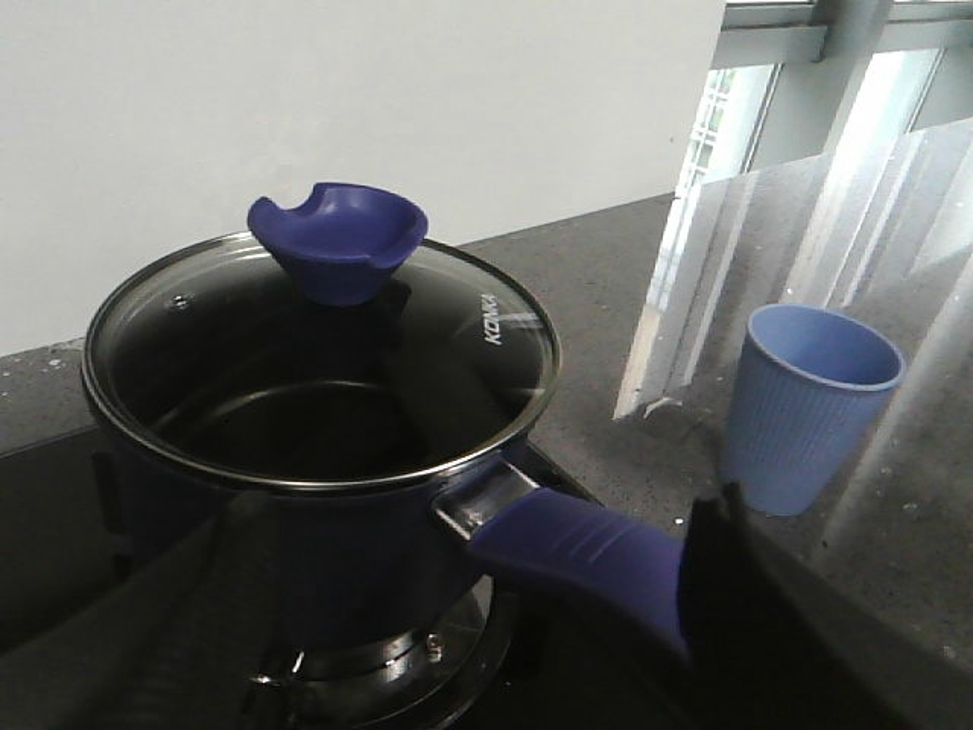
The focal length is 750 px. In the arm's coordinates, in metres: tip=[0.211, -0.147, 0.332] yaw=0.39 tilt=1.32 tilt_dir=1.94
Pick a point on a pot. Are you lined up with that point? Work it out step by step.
Pot: at (198, 371)
Where the gripper would land if lowered straight down: below the picture
Offset right in the picture ≈ -0.089 m
Offset up in the picture ≈ 0.124 m
Picture right, in the arm's axes = (cos(yaw), sin(yaw)) = (cos(0.39), sin(0.39)) = (0.925, 0.380)
Picture up, in the arm's axes = (-sin(yaw), cos(yaw)) = (-0.380, 0.925)
Move = offset right × picture right + offset up × picture up = -0.089 × (0.925, 0.380) + 0.124 × (-0.380, 0.925) = (-0.129, 0.081) m
Target = tip + move = (0.211, -0.147) + (-0.129, 0.081) = (0.082, -0.066) m
Distance to move = √((-0.129)² + 0.081²) = 0.152 m
Lined up (within 0.02 m)? 0.152 ≥ 0.02, so no
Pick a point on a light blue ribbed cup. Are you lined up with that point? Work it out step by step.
Light blue ribbed cup: at (806, 429)
Where the gripper would land if lowered straight down: below the picture
Offset right in the picture ≈ 0.184 m
Offset up in the picture ≈ 0.217 m
Picture right, in the arm's axes = (cos(yaw), sin(yaw)) = (cos(0.39), sin(0.39)) = (0.925, 0.380)
Picture up, in the arm's axes = (-sin(yaw), cos(yaw)) = (-0.380, 0.925)
Move = offset right × picture right + offset up × picture up = 0.184 × (0.925, 0.380) + 0.217 × (-0.380, 0.925) = (0.088, 0.271) m
Target = tip + move = (0.211, -0.147) + (0.088, 0.271) = (0.299, 0.124) m
Distance to move = √(0.088² + 0.271²) = 0.285 m
Lined up (within 0.02 m)? 0.285 ≥ 0.02, so no
